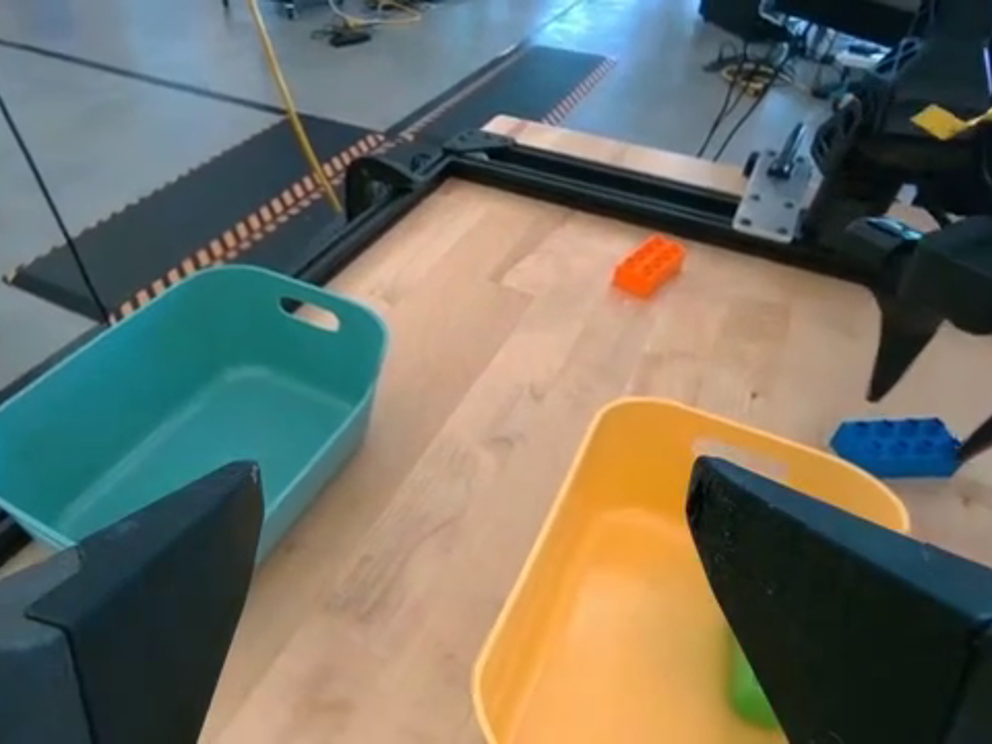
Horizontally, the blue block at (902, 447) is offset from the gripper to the right.
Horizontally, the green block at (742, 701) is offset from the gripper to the right.
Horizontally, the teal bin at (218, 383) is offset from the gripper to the left.
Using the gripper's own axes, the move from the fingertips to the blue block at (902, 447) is 287 mm right, 122 mm down and 271 mm forward.
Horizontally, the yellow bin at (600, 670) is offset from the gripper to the right.
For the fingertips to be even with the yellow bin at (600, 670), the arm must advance 156 mm.
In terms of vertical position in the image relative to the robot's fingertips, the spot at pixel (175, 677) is further down.
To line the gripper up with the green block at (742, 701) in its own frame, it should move 135 mm right and 180 mm down.
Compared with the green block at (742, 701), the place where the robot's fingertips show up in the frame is higher.
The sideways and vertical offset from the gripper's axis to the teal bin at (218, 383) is 145 mm left and 103 mm down.
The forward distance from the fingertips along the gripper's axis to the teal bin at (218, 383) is 331 mm.
